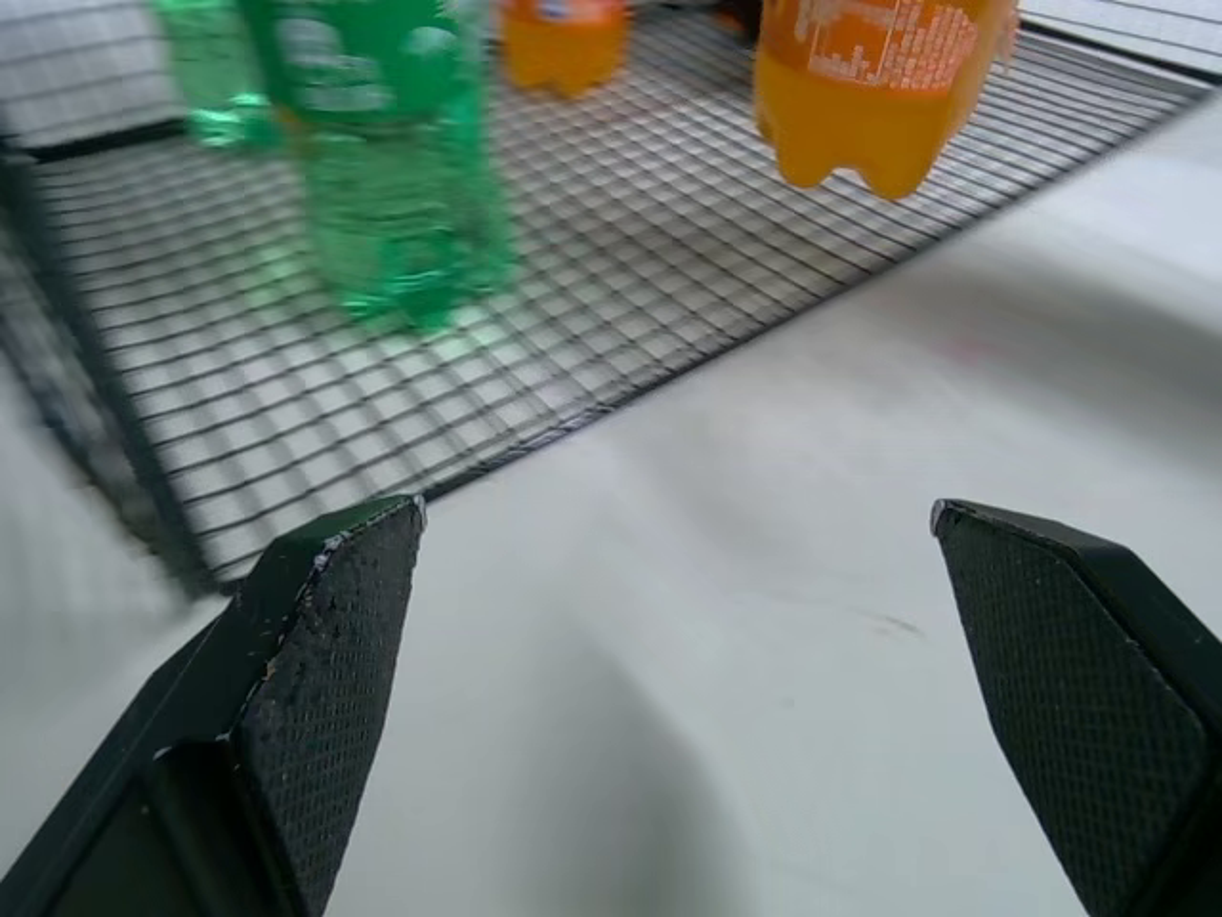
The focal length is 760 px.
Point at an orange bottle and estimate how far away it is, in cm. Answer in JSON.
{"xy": [867, 85], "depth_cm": 18.4}
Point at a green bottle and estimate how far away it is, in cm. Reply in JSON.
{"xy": [375, 81], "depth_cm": 17.8}
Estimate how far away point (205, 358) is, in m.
0.228
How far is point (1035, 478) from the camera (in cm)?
18.6
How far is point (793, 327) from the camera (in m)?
0.232
